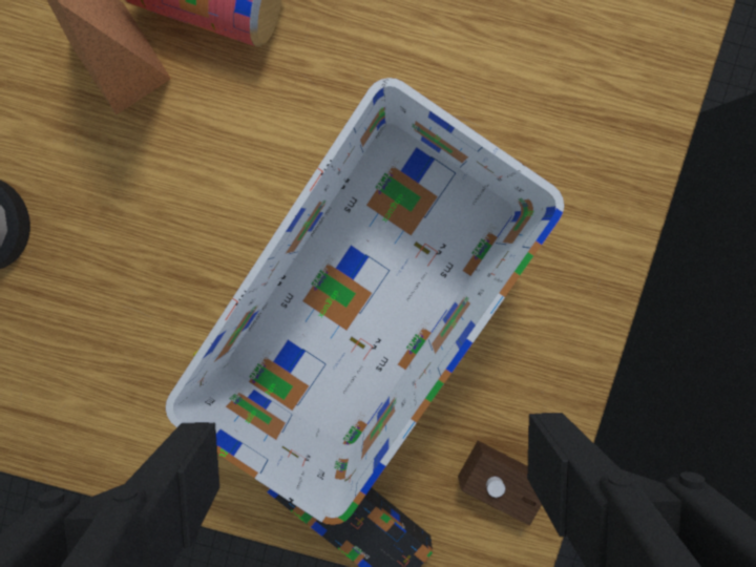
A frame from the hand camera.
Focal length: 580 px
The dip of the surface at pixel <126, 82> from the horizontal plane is 90°.
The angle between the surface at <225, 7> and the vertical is 55°.
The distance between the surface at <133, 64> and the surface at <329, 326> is 27 cm.
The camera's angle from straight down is 6°.
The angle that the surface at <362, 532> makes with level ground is 0°.
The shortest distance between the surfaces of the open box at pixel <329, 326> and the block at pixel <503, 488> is 9 cm.
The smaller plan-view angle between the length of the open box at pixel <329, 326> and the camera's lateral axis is 56°.
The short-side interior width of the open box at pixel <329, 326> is 14 cm.
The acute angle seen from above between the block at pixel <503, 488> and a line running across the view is 27°.
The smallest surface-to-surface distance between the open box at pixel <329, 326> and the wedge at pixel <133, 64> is 18 cm.
